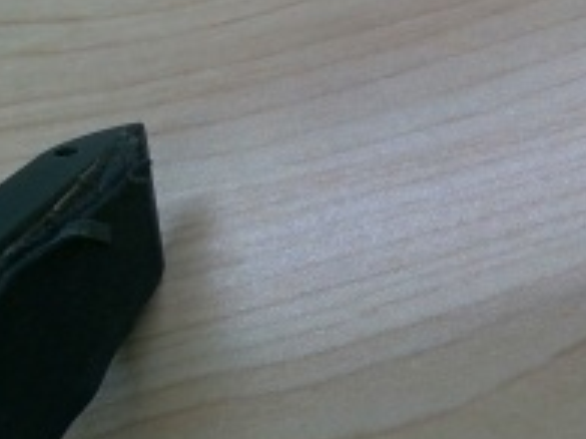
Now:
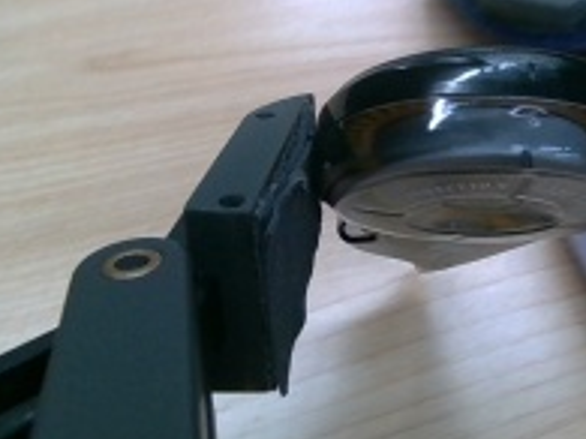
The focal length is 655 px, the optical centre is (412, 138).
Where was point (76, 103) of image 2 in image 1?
out of view
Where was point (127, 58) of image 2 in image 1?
out of view
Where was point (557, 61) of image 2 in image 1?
moved
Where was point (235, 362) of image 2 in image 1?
on the gripper
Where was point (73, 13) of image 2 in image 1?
out of view
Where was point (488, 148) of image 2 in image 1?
out of view
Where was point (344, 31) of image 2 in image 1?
out of view
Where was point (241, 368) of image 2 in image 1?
on the gripper
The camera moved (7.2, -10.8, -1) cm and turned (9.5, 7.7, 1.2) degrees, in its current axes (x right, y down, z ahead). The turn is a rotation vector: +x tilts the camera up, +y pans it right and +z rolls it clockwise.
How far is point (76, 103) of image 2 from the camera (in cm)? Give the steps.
In image 1: out of view, so can't triangulate
Estimated depth: about 20.2 cm
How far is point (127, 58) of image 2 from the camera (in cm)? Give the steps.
In image 1: out of view, so can't triangulate
Estimated depth: about 21.4 cm
